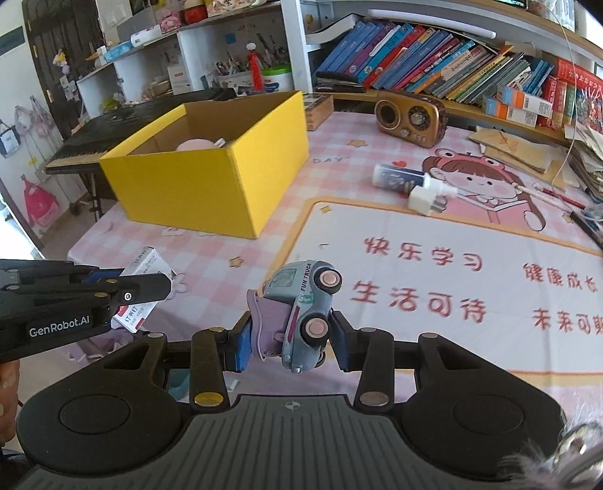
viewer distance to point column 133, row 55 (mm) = 842
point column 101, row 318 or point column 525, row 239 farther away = point column 525, row 239
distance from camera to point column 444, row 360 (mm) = 73
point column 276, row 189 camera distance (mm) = 361
